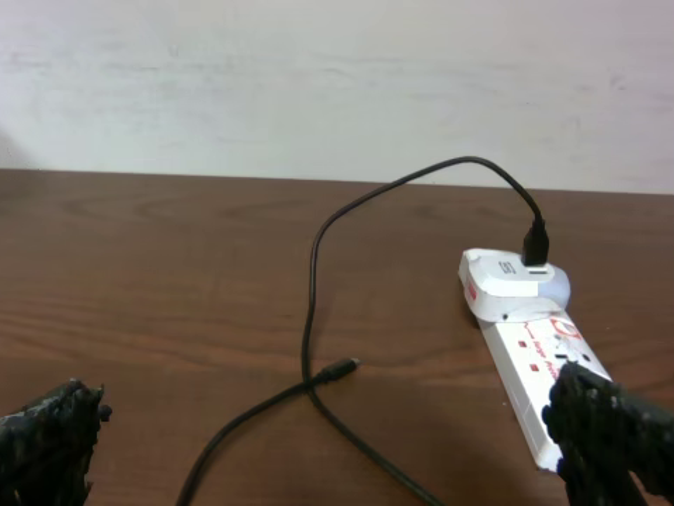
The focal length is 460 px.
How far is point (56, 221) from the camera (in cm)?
50.4
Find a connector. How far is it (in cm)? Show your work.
Location: (535, 245)
Edge pixels: (534, 219), (534, 264)
Span in the image = 264 − 219 = 45 px
Physical span ≈ 3.3 cm
Distance = focal length × physical span ÷ span in the image = 460 × 3.3 ÷ 45 = 33.7 cm
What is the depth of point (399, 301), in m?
0.388
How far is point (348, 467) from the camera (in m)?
0.260
